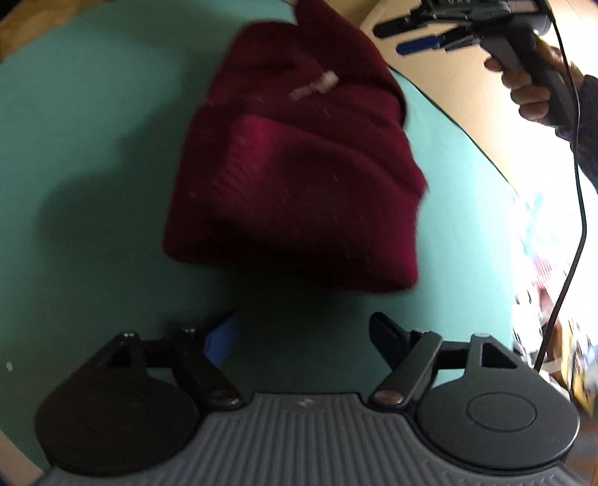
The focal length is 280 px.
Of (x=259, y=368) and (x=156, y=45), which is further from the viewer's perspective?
(x=156, y=45)

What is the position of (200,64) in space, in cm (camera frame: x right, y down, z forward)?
(-9.8, -16.8, 20.1)

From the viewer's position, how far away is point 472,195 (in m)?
0.32

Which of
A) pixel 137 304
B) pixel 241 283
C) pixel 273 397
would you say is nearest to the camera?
pixel 273 397

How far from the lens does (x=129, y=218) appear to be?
13.4 centimetres

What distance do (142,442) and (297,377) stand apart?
0.12 meters

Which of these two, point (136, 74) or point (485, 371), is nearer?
point (485, 371)

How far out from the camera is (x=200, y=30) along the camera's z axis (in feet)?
0.73

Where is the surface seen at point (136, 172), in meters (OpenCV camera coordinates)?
(-0.106, -0.046, 0.145)

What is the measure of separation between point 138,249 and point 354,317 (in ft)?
0.45

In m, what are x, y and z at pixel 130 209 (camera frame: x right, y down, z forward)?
(-0.101, -0.021, 0.136)

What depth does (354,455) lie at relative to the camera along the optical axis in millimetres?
41

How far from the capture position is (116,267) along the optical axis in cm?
12.1

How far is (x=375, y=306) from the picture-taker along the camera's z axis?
0.609ft

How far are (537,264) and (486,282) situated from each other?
532 millimetres

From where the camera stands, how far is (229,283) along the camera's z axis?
148mm

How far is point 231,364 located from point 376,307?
4.13 inches

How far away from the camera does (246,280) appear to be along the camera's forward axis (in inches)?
6.01

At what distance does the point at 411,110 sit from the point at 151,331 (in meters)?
0.38

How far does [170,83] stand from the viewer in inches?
7.18

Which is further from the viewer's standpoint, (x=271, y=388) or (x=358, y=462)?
(x=271, y=388)

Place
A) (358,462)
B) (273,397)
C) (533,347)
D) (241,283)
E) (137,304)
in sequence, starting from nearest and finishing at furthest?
(358,462) → (273,397) → (137,304) → (241,283) → (533,347)

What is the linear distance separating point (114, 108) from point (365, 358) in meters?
0.26
